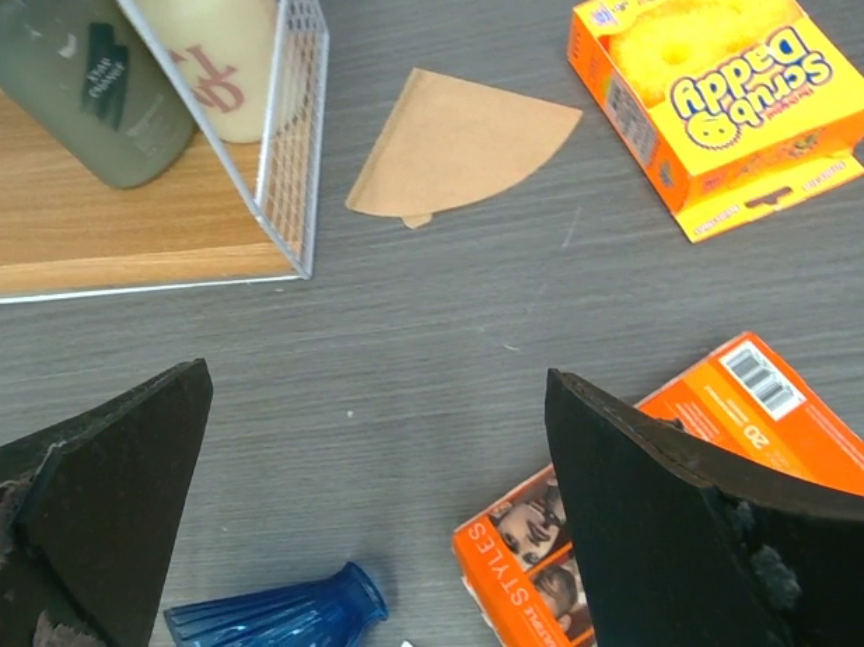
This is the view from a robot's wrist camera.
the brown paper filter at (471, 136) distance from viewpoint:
0.386 m
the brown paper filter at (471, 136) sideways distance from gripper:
0.057 m right
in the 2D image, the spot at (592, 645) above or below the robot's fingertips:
below
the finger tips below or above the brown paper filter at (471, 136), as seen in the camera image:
below
